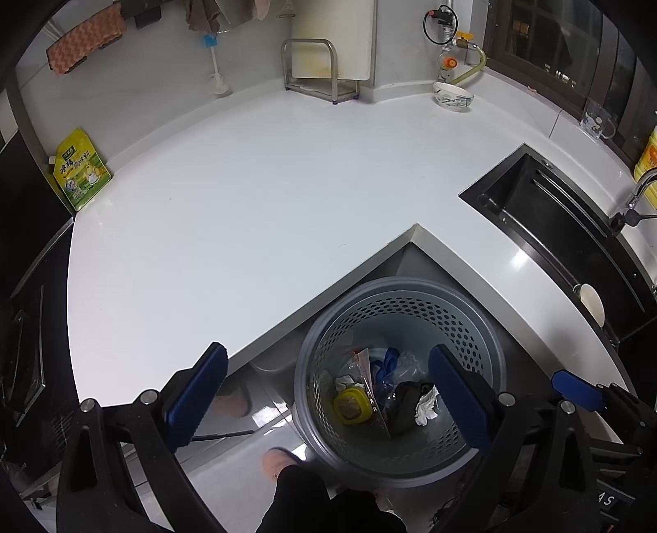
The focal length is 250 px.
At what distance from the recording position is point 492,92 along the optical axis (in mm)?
467

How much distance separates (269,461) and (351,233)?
2.932 feet

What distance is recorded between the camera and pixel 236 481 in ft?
2.256

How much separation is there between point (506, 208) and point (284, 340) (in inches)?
26.61

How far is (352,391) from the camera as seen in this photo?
42.5 centimetres

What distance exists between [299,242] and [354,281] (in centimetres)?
7.5

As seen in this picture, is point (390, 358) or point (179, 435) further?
point (390, 358)

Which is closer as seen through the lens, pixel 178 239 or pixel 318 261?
pixel 318 261

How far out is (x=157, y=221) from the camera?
30.8cm

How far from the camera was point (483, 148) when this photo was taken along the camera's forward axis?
405 millimetres

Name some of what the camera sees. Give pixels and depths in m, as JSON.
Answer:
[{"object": "brush", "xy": [215, 80], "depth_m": 0.444}, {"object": "bowl", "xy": [451, 96], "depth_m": 0.462}, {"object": "yellow lid", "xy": [350, 406], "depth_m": 0.417}, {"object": "metal rack", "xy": [333, 74], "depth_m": 0.429}, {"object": "grey perforated trash bin", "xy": [488, 349], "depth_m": 0.276}, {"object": "white counter", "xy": [254, 197], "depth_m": 0.319}]

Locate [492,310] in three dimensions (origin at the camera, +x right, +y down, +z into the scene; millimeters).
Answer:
(198, 43, 255)

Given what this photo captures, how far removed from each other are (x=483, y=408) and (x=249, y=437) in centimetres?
99.8

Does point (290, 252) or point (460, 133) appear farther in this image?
point (460, 133)

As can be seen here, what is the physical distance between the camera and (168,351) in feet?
0.686

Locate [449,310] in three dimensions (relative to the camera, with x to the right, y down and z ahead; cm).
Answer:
(17.3, 5.1, 32.6)

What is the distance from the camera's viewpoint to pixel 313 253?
26.7cm

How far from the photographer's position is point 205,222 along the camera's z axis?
11.79 inches
